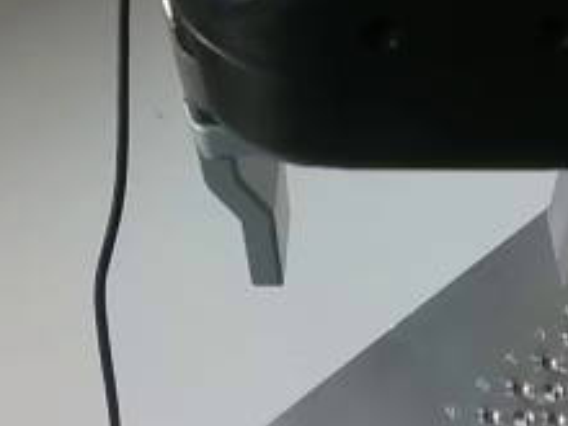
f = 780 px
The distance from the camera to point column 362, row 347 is 370 mm.
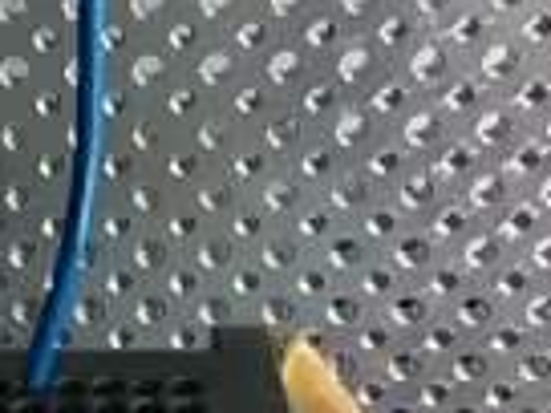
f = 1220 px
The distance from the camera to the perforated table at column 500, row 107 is 375 mm.
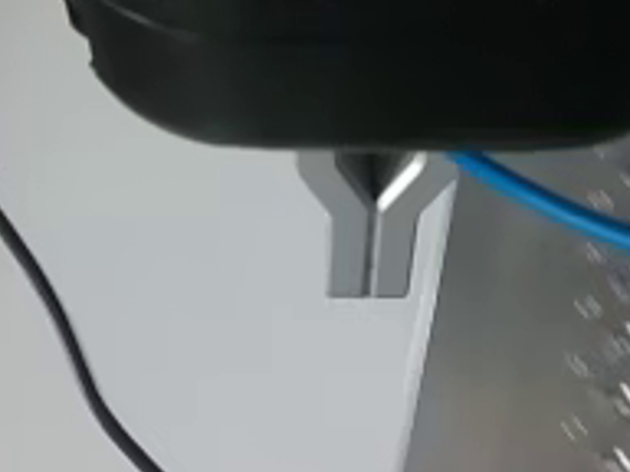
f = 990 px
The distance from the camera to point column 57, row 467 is 335 mm.
